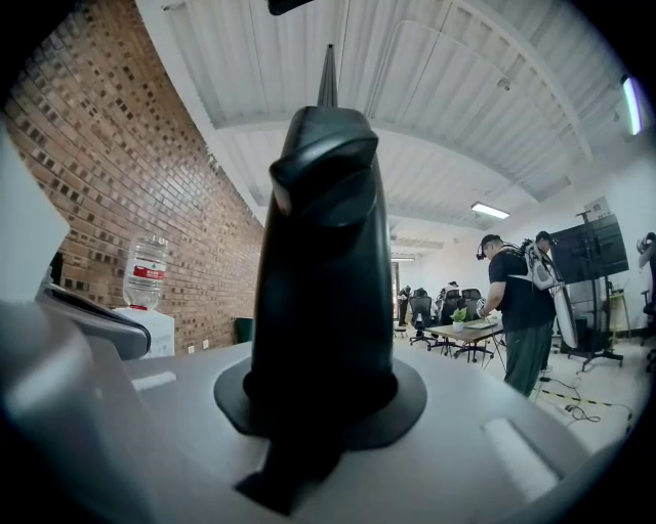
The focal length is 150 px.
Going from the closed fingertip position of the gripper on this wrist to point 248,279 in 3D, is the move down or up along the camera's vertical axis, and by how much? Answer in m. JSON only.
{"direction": "down", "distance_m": 0.301}

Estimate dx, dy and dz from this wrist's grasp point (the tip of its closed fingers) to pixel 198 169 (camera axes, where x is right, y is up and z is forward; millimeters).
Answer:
(-1118, 809, 887)

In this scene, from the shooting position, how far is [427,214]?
8.845 ft

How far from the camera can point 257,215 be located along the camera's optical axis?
94.34 inches

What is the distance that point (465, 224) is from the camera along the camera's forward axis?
2762 mm

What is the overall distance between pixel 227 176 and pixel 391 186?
2227 mm

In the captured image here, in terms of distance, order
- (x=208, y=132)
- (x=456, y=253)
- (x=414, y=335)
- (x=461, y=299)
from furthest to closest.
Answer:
1. (x=456, y=253)
2. (x=414, y=335)
3. (x=461, y=299)
4. (x=208, y=132)

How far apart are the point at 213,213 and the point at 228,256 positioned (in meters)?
0.539

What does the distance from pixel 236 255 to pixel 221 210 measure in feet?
2.031

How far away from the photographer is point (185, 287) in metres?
0.984

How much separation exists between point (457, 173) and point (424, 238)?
2.457 m

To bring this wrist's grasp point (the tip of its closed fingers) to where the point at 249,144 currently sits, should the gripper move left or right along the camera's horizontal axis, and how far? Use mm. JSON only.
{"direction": "left", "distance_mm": 906}

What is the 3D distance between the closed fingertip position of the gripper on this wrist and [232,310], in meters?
2.093

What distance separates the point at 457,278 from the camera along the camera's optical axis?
3267 millimetres

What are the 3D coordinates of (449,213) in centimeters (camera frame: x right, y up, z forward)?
(247.0, 89.0, 264.0)

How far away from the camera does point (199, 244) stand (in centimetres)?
115.6

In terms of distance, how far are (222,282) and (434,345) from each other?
11.008 feet

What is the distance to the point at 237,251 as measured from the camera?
6.078ft

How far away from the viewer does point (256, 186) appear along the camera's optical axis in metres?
2.206

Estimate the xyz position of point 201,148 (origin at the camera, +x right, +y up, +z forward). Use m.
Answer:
(-1.110, 0.944, 0.955)

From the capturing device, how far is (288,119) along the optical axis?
1.109 meters

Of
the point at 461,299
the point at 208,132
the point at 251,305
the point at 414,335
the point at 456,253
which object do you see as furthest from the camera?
the point at 456,253

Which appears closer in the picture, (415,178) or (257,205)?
(415,178)

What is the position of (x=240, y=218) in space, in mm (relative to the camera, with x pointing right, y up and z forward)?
(-1177, 511, 1871)

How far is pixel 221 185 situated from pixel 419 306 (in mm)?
3412

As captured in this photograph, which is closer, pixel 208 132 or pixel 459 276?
pixel 208 132

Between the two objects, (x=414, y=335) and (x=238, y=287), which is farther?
(x=414, y=335)
